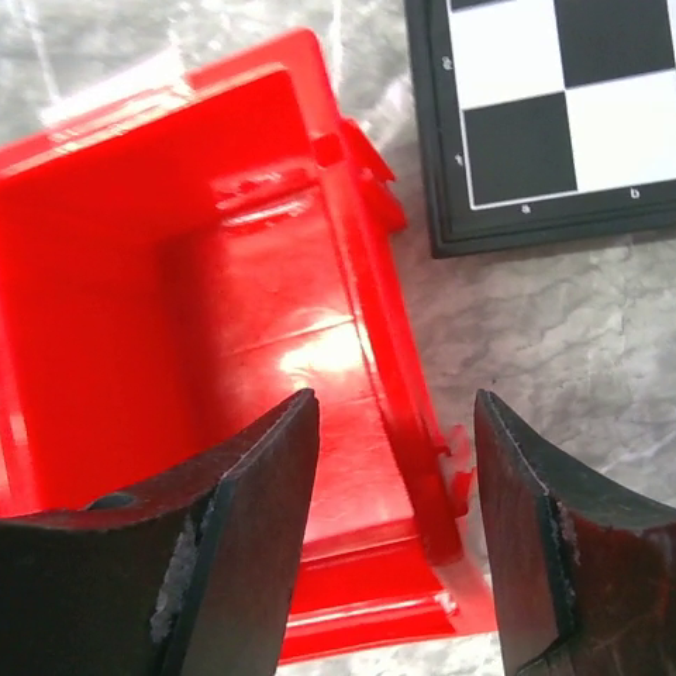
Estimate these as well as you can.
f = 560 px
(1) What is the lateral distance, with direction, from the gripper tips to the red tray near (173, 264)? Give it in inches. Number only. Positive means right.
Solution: -3.8
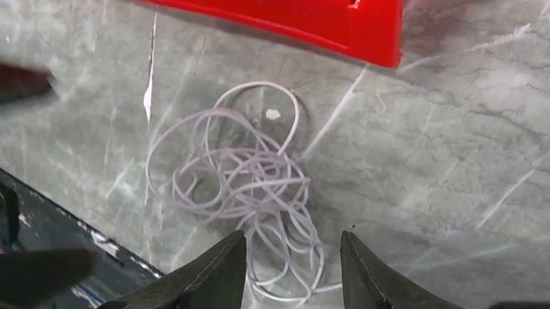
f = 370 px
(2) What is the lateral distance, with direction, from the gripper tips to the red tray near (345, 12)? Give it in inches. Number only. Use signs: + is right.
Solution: +0.7
